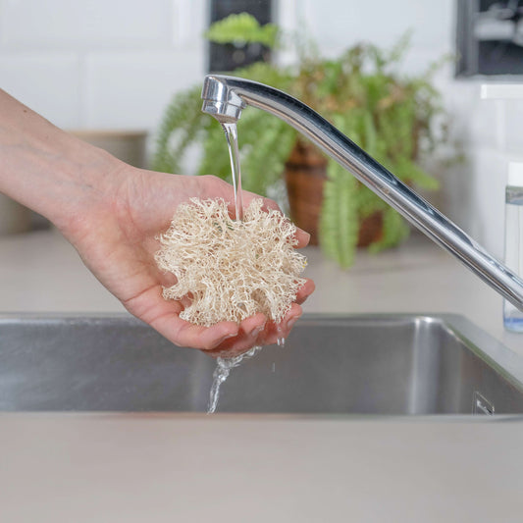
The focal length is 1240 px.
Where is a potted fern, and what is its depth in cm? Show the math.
Location: (296, 161)
Edge pixels: (171, 104), (422, 159)
Span in the image = sqrt((422 - 171)^2 + (159 - 104)^2) = 257 px
Actual span ≈ 29.2 cm
Distance = focal length * actual span / span in the image = 1240 * 29.2 / 257 = 140.9 cm
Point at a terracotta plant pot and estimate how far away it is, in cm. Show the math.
Location: (312, 194)
Edge pixels: (287, 161), (364, 246)
Span in the image = sqrt((364 - 287)^2 + (246 - 161)^2) = 115 px
Actual span ≈ 13.3 cm
Distance = focal length * actual span / span in the image = 1240 * 13.3 / 115 = 143.4 cm
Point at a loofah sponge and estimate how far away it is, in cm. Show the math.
Location: (230, 261)
Edge pixels: (161, 247), (304, 281)
Span in the image = sqrt((304 - 161)^2 + (281 - 247)^2) = 147 px
Actual span ≈ 11.1 cm
Distance = focal length * actual span / span in the image = 1240 * 11.1 / 147 = 93.6 cm
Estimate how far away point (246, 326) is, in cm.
91.2
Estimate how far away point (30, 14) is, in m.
1.697
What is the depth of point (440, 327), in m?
1.115
